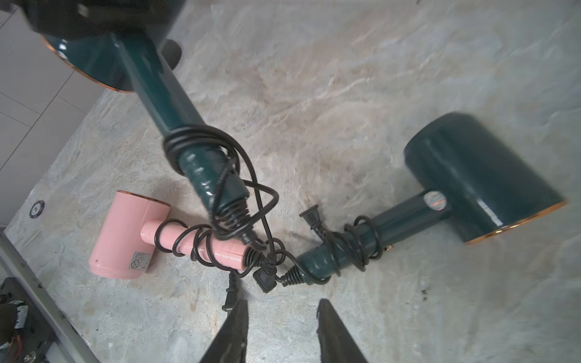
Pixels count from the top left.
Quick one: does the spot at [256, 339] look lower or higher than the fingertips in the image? lower
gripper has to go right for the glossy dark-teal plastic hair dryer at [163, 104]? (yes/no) no
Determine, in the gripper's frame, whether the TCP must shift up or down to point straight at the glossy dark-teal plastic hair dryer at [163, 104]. up
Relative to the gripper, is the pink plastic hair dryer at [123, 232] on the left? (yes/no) yes
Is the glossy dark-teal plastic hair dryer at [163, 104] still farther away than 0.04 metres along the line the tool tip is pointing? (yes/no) yes
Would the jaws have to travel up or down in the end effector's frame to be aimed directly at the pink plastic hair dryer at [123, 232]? down
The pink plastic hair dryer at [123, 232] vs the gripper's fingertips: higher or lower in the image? higher
